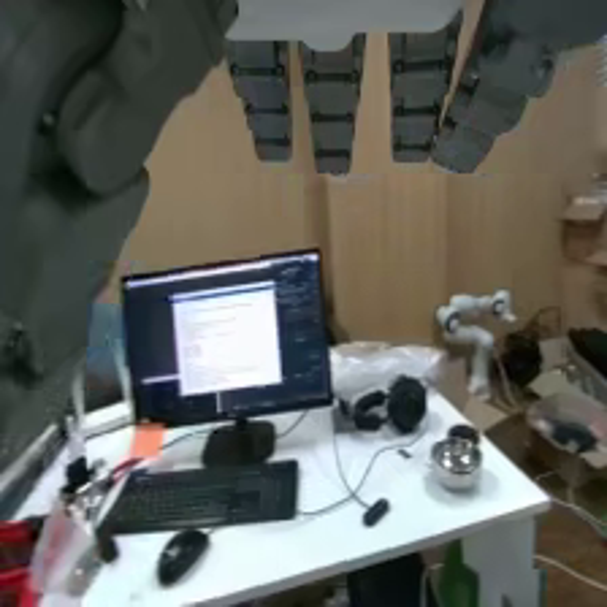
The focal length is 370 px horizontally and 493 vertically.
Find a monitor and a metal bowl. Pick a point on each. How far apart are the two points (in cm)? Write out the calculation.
Monitor: at (239, 342), depth ≈ 102.1 cm
Metal bowl: at (456, 462), depth ≈ 83.8 cm
Difference in the image plane ≈ 55.7 cm
Depth difference = 102.1 − 83.8 = 18.3 cm
Distance = √(difference in the image plane² + depth difference²) = √(55.7² + 18.3²) = 58.6 cm
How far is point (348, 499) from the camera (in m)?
0.838
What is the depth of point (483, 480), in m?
0.840
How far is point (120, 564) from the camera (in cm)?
75.0
